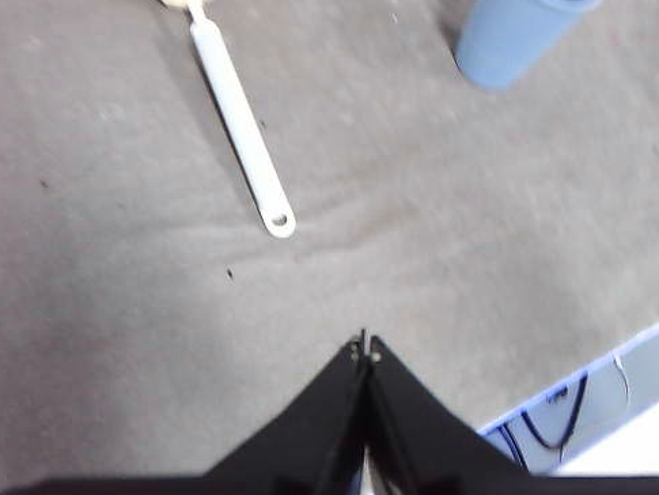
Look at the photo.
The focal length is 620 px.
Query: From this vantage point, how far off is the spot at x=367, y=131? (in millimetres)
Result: Looks like 462 millimetres.
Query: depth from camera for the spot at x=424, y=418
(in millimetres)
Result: Roughly 94 millimetres from the viewpoint.
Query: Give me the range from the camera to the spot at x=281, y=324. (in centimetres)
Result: 37.8 centimetres, roughly.
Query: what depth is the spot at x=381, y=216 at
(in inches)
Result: I'd estimate 16.9 inches.
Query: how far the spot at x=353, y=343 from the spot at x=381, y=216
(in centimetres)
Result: Straight line: 30.8 centimetres.
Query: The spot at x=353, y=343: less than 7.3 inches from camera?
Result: Yes
